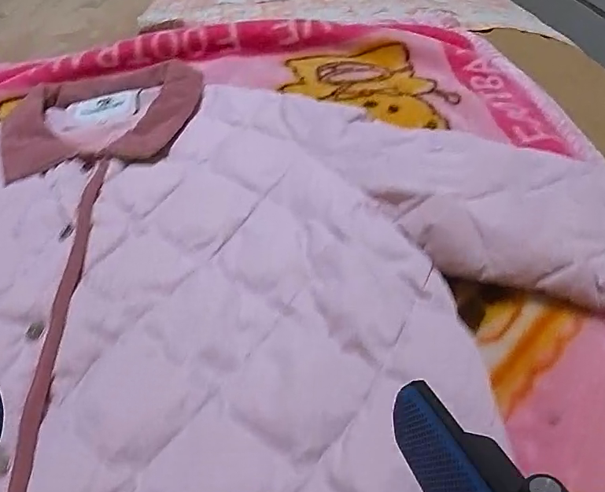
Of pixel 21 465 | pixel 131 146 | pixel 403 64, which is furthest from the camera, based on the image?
pixel 403 64

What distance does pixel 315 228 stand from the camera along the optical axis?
0.327m

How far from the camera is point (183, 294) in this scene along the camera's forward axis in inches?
12.03

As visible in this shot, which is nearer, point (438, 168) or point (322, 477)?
point (322, 477)

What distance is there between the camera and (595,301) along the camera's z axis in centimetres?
31.3

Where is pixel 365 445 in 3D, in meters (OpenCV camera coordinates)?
(0.036, 0.101, 0.233)

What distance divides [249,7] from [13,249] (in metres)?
0.652

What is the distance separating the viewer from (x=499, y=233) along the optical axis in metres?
0.324

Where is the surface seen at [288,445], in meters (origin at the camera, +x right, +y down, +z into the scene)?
(-0.004, 0.101, 0.233)

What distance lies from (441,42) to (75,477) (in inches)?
24.89

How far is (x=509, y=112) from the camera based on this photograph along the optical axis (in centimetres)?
51.3

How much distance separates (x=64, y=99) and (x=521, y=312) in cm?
53.7

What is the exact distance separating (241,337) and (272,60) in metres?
0.441

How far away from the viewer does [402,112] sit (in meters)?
0.515

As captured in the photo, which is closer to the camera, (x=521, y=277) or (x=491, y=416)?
(x=491, y=416)

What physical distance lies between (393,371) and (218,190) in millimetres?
199

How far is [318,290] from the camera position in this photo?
0.309 m

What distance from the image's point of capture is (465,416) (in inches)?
9.34

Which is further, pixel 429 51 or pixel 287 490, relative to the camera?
pixel 429 51

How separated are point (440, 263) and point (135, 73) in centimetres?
43.2

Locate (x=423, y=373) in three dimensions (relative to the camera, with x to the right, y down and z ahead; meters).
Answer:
(0.070, 0.070, 0.261)

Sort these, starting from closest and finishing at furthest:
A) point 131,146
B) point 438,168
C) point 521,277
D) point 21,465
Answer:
1. point 21,465
2. point 521,277
3. point 438,168
4. point 131,146

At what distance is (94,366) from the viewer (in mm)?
262
